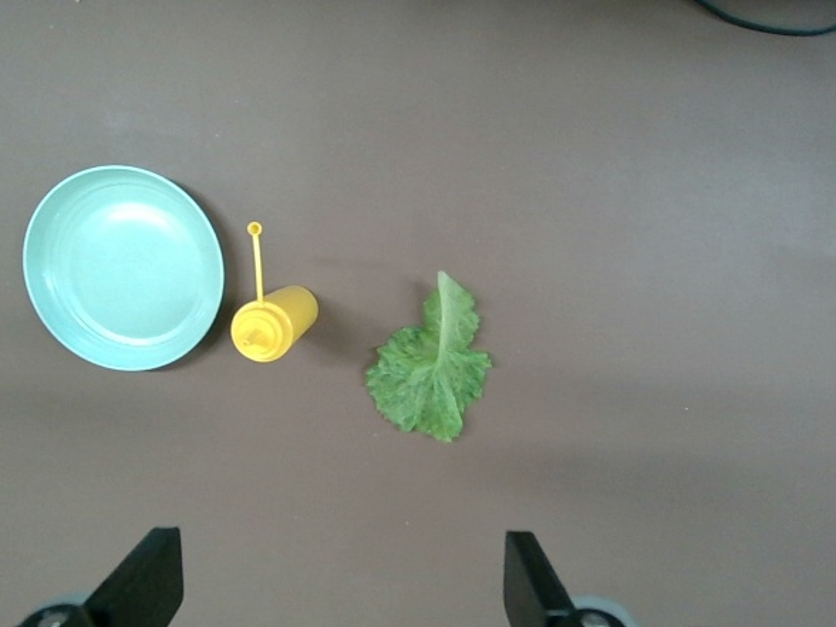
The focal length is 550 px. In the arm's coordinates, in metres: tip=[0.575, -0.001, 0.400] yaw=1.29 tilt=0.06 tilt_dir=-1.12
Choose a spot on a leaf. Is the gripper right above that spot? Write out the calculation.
Leaf: at (427, 377)
Where the gripper would land: (386, 341)
Offset right in the image ≈ 0.040 m
Offset up in the image ≈ -0.033 m
Image right, in the arm's axes = (cos(yaw), sin(yaw)) = (cos(1.29), sin(1.29)) = (0.277, 0.961)
Image up, in the arm's axes = (-sin(yaw), cos(yaw)) = (-0.961, 0.277)
Move = offset right * image right + offset up * image up = 0.040 * (0.277, 0.961) + (-0.033) * (-0.961, 0.277) = (0.043, 0.029) m
Goal = tip + move = (0.575, -0.001) + (0.043, 0.029) = (0.618, 0.028) m
Length of the move = sqrt(0.043^2 + 0.029^2) = 0.052 m
Lined up (within 0.02 m)? 0.052 >= 0.02, so no
